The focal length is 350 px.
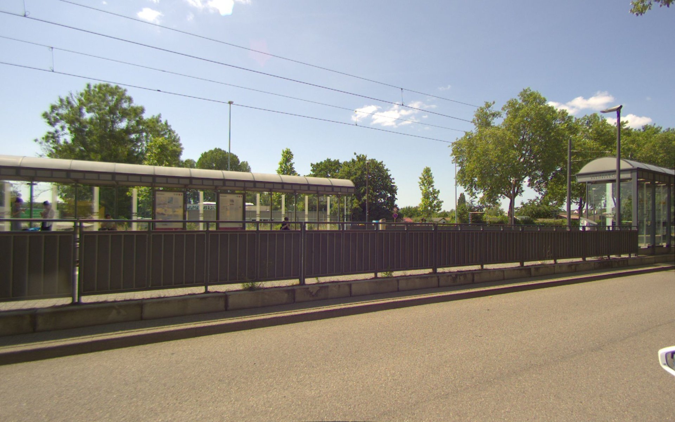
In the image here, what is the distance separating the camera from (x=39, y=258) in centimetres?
385

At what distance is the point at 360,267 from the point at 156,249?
3.16 metres

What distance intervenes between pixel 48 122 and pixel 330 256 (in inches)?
1886

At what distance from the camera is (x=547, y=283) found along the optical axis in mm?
7722

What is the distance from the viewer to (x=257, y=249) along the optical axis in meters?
5.07

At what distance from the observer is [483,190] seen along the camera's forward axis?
47.4 meters

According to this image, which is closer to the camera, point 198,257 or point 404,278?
point 198,257

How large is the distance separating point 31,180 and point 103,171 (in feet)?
10.1

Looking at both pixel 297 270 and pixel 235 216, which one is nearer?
pixel 297 270

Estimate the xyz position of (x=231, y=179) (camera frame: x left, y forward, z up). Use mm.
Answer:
(4911, 15583, 1482)

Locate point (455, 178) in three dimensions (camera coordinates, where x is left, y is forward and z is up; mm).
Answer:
(-18292, 55129, 5367)

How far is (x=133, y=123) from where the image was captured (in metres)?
41.8

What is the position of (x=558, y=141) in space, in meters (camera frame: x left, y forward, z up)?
(-29.11, 46.16, 9.28)

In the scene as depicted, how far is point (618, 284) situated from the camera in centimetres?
829

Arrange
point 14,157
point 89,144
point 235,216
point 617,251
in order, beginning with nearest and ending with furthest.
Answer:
point 617,251
point 14,157
point 235,216
point 89,144

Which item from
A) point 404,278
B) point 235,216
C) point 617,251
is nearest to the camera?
point 404,278

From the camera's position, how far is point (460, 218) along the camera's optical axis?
2028 inches

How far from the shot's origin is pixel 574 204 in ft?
187

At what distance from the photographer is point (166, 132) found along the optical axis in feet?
155

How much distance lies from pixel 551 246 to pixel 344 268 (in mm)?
6199

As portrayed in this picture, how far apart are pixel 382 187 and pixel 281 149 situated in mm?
43387

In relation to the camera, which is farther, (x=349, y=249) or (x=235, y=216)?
(x=235, y=216)

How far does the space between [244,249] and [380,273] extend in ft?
8.10
